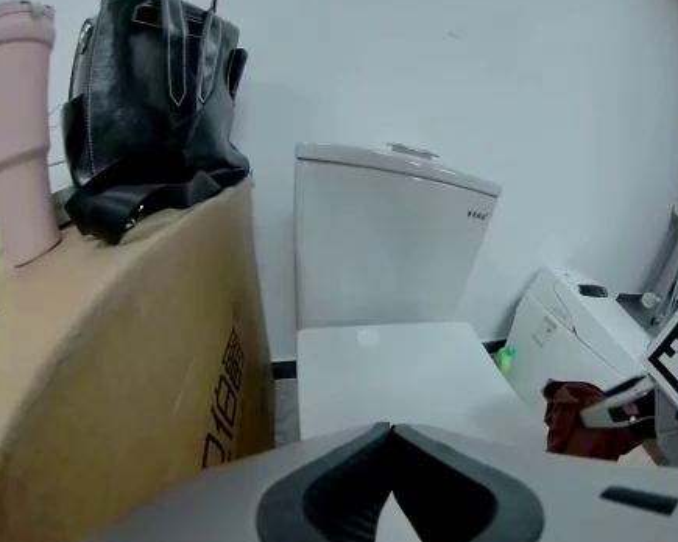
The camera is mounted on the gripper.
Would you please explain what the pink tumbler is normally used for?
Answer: It is normally used for holding and carrying drinks.
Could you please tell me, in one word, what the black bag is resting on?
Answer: Box
From the camera's point of view, which is nearer: the cloth at [571, 419] or point [452, 139]?
Answer: the cloth at [571, 419]
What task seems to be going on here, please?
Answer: A gripper holding a reddish-brown cloth seems to be getting ready to wipe down the toilet.
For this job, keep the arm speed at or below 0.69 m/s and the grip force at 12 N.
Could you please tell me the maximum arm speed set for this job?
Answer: The maximum arm speed is 0.69 m/s.
